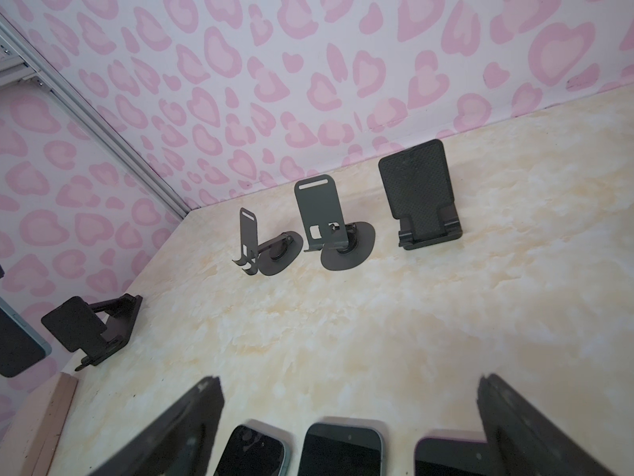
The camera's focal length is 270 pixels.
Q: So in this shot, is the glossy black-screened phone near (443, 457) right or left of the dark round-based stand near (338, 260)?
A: Right.
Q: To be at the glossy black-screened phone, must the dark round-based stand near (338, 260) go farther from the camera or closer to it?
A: Closer.
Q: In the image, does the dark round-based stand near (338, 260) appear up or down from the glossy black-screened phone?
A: Up.
